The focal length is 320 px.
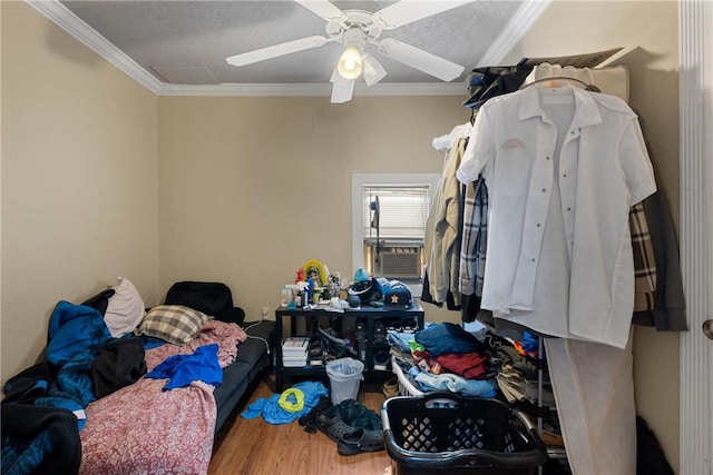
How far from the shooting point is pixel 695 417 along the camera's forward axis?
980 millimetres

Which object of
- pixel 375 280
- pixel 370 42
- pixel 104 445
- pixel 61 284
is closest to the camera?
pixel 104 445

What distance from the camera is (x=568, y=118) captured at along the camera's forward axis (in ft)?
3.58

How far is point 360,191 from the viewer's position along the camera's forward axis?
3006 millimetres

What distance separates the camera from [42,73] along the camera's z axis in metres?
1.89

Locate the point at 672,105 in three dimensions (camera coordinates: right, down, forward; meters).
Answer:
(1.04, -0.44, 1.06)

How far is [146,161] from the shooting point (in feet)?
9.51

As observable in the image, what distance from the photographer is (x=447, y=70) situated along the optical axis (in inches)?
68.6

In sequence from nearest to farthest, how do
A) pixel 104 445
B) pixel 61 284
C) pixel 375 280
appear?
1. pixel 104 445
2. pixel 61 284
3. pixel 375 280

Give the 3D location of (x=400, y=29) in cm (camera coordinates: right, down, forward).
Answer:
(29, -138, 214)

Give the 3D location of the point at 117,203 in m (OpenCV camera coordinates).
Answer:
(-1.88, -0.27, 2.54)

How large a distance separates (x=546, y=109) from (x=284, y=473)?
6.87ft

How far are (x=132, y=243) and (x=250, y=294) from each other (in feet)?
3.49

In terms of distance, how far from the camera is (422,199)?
3076mm

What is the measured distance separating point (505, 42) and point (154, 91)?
298 centimetres

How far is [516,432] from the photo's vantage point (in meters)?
1.37

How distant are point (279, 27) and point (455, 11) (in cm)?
111

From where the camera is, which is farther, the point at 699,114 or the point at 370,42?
the point at 370,42

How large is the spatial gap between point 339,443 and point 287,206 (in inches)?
77.3

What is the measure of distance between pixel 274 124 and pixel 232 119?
399 millimetres

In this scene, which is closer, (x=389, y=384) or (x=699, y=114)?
(x=699, y=114)

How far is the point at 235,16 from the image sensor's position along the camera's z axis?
6.49 feet

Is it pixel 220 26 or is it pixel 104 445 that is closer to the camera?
pixel 104 445
